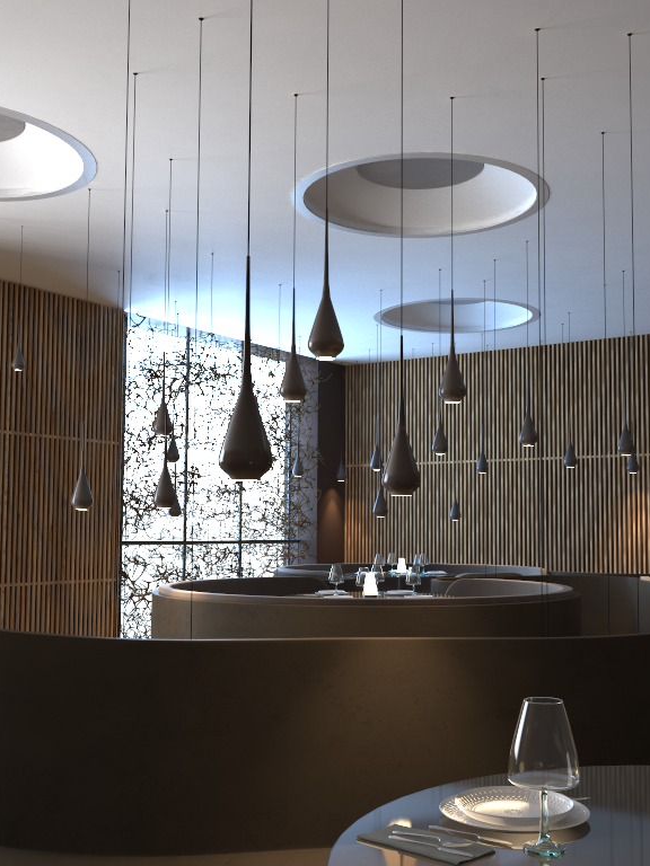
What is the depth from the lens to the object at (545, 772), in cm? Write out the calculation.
Edge pixels: (536, 696), (550, 858)
True span across the view ~ 32.7 cm
Apparent span = sqrt((550 - 536)**2 + (858 - 696)**2) = 163 px
Focal length ~ 1000 px
Distance = focal length * true span / apparent span = 1000 * 32.7 / 163 = 200.6 cm
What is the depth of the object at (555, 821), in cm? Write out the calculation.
Edge pixels: (440, 811), (588, 819)
True span across the view ~ 32.9 cm
Apparent span = sqrt((588 - 440)**2 + (819 - 811)**2) = 148 px
Distance = focal length * true span / apparent span = 1000 * 32.9 / 148 = 222.3 cm
